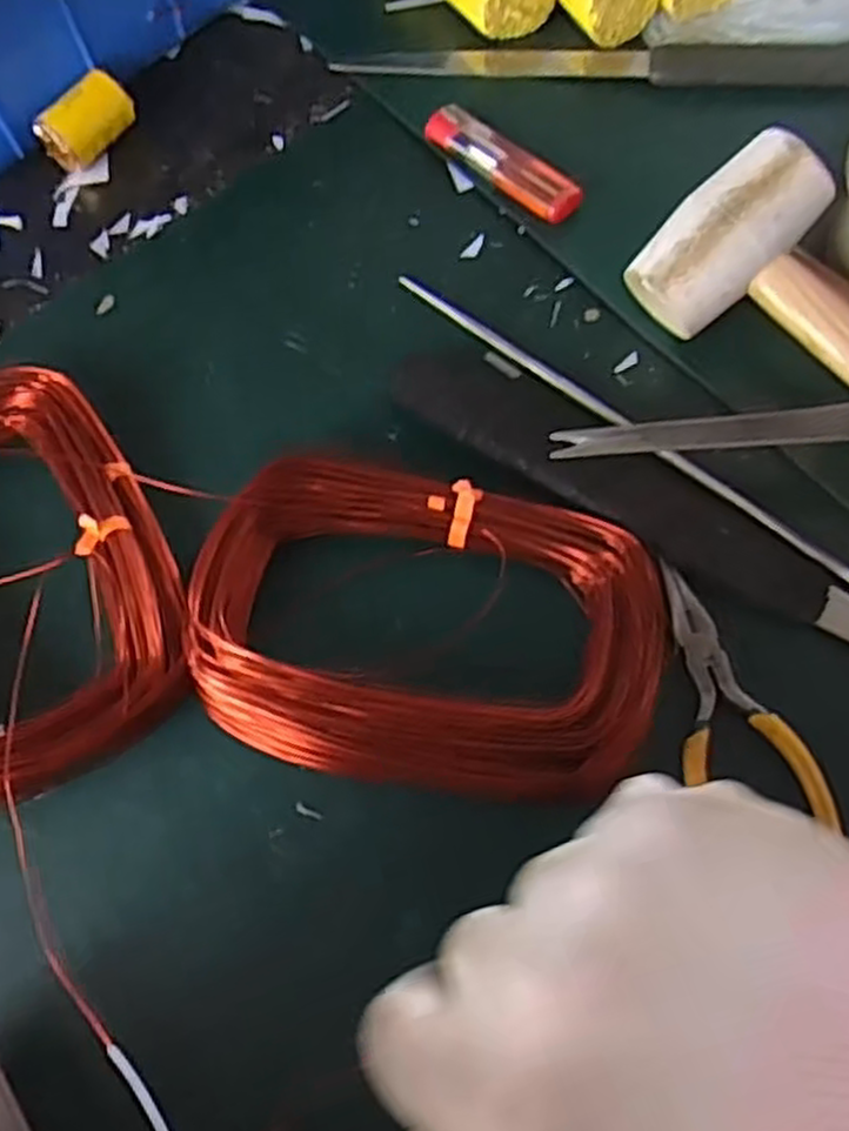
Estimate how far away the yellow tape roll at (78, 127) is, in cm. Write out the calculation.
Edges: (47, 155), (125, 90)
Actual size ≈ 5.2 cm
Size in pixels = √((125 - 47)² + (155 - 90)²) = 102 px
Focal length ≈ 910 px
Depth = focal length × actual size / size in pixels = 910 × 5.2 / 102 = 46.4 cm
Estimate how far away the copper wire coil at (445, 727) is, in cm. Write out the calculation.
Edges: (189, 584), (662, 676)
Actual size ≈ 18.1 cm
Size in pixels = √((662 - 189)² + (676 - 584)²) = 482 px
Depth = focal length × actual size / size in pixels = 910 × 18.1 / 482 = 34.2 cm
